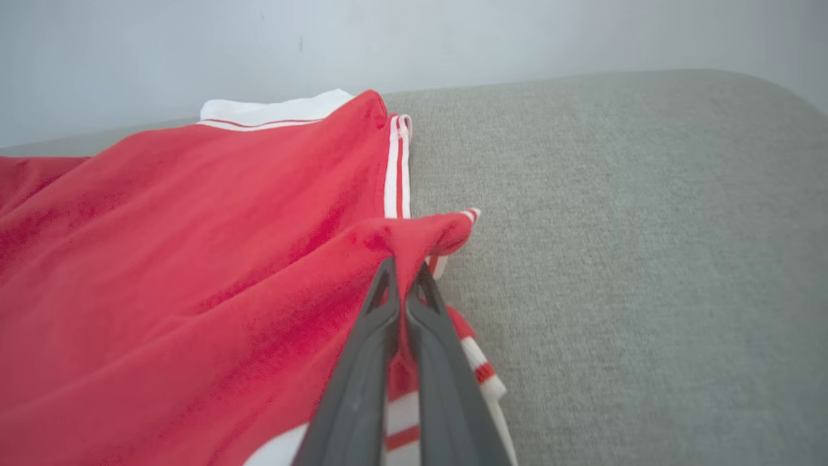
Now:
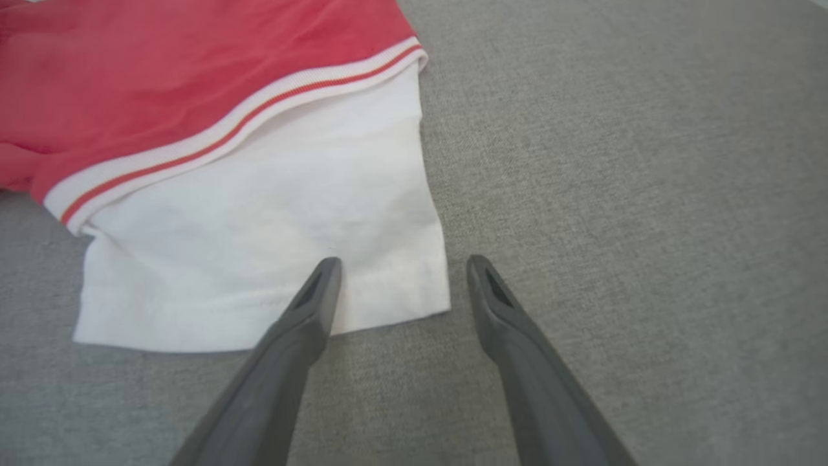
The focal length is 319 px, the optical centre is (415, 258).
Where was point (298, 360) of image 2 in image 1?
on the gripper
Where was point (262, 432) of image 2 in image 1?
on the gripper
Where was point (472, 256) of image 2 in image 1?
moved
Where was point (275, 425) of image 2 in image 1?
on the gripper
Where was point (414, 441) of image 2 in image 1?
out of view
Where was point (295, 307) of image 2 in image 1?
on the gripper
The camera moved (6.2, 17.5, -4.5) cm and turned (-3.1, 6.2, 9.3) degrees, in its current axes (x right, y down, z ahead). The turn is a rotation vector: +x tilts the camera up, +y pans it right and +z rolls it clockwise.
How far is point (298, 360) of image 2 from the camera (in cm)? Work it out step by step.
In image 1: it moves with the camera, so can't triangulate
Depth ≈ 7.6 cm
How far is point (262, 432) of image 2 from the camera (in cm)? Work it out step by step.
In image 1: it moves with the camera, so can't triangulate
Depth ≈ 6.0 cm
